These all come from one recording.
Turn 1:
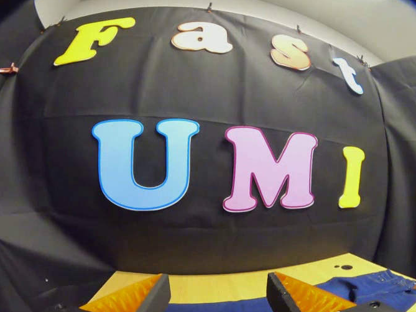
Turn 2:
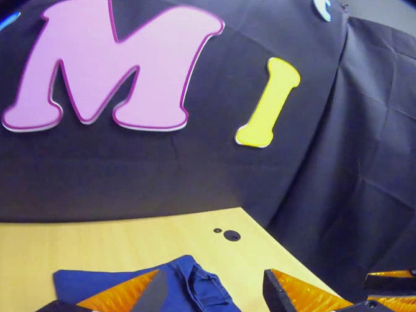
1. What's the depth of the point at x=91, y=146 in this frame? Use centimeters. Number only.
30.9
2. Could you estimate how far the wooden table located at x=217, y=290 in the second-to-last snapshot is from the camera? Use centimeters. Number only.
54.4
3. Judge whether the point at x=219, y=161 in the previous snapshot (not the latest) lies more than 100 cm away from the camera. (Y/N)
N
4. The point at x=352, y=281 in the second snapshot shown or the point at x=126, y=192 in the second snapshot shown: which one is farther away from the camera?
point at x=352, y=281 in the second snapshot shown
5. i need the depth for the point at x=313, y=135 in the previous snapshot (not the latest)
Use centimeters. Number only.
72.8
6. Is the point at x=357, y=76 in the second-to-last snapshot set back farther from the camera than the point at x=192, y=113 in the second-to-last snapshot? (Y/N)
Y
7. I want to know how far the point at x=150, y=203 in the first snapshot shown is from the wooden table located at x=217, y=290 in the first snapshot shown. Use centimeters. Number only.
42.3
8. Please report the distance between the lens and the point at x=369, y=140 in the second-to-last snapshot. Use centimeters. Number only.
79.9
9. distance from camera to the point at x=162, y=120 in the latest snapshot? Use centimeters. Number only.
35.0
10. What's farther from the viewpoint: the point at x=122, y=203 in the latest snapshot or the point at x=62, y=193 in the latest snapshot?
point at x=122, y=203 in the latest snapshot
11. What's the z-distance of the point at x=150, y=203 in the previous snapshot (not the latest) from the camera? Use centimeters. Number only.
59.9
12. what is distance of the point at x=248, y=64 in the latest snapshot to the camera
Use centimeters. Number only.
38.0
